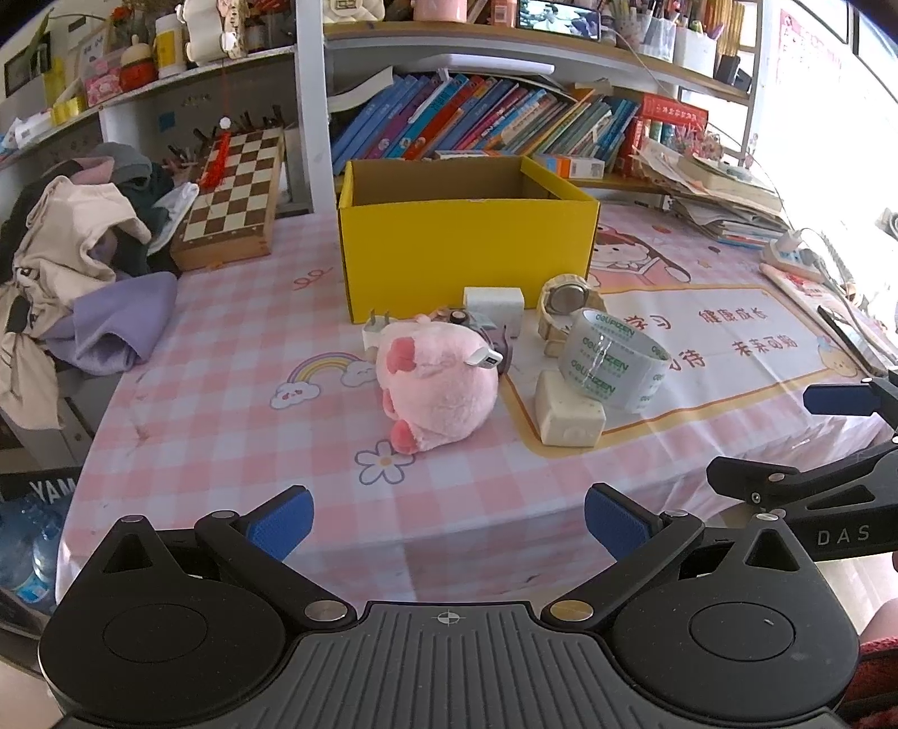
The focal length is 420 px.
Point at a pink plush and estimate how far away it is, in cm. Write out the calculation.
Location: (438, 398)
Edges: (383, 391), (494, 369)
Apparent size = √((494 − 383)² + (391 − 369)²) = 113 px
Physical size ≈ 7.4 cm
Distance from the camera = focal length × physical size ÷ apparent size = 420 × 7.4 ÷ 113 = 27.5 cm
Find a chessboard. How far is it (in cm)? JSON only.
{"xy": [229, 221], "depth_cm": 49.0}
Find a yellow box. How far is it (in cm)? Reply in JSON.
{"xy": [428, 229], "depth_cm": 34.4}
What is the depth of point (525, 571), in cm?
28.6
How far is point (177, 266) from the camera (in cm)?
48.9
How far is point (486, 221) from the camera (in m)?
0.347
